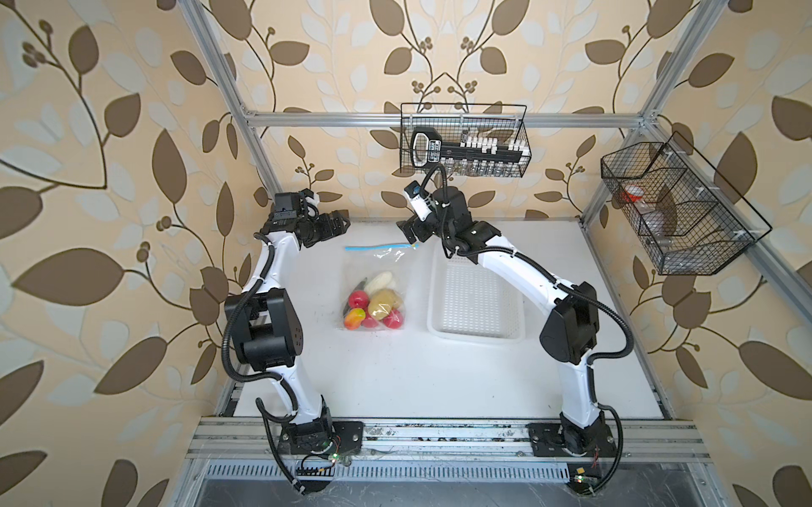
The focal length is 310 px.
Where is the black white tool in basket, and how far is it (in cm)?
(428, 149), 84.9 cm
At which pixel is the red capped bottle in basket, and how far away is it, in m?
(631, 193), 0.823 m
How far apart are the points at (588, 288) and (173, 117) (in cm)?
92.5
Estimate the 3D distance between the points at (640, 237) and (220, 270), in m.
1.096
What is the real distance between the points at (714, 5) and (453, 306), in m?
0.967
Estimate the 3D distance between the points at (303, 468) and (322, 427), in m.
0.169
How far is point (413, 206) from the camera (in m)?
0.747
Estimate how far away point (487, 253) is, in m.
0.607
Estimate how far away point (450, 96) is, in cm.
89.3
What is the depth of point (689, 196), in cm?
74.9
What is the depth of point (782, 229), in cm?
58.9
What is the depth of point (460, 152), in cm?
84.8
